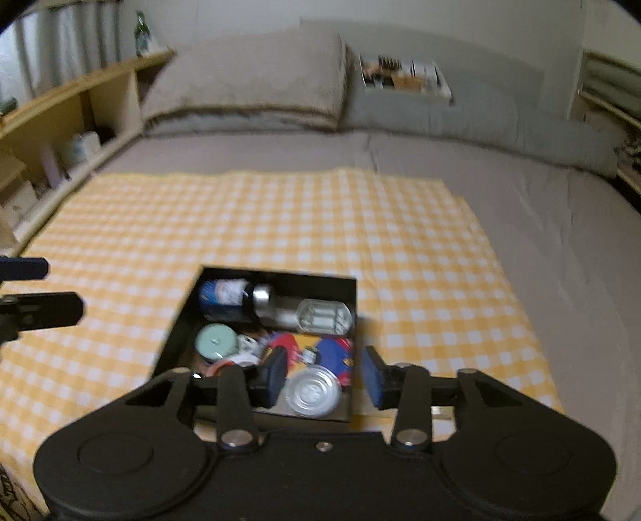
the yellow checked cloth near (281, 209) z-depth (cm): 57.4
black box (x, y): (281, 277)
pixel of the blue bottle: (224, 299)
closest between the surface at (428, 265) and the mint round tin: mint round tin
